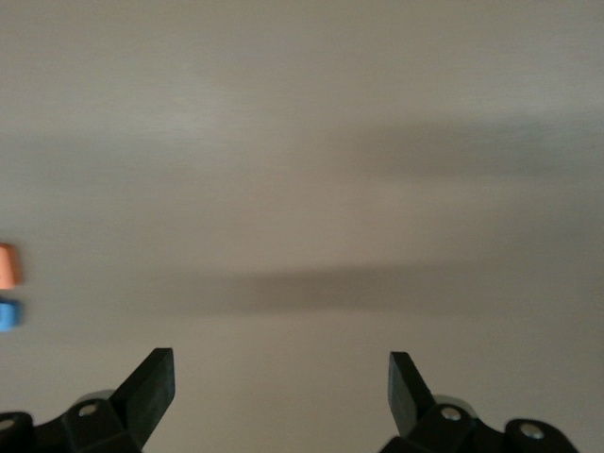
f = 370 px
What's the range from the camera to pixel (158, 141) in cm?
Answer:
Pixel (158, 141) is at a depth of 22.5 cm.
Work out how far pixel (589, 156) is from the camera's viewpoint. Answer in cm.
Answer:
The depth of pixel (589, 156) is 20.8 cm.
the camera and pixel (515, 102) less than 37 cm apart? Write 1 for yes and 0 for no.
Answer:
1
